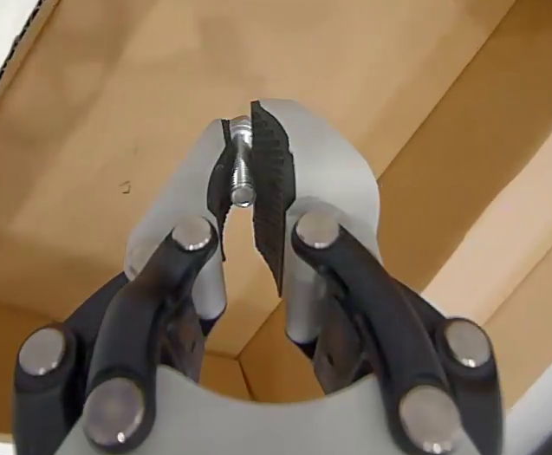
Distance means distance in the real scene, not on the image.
Can you estimate how far the point at 448,263 is from the point at 492,148? No need to be exact.
6 centimetres
Depth ordering question: the point at 388,199 in front of the point at 492,148 relative to the camera?
no
What's the depth of the point at 448,263 in this frame? No need to be exact.
23 centimetres
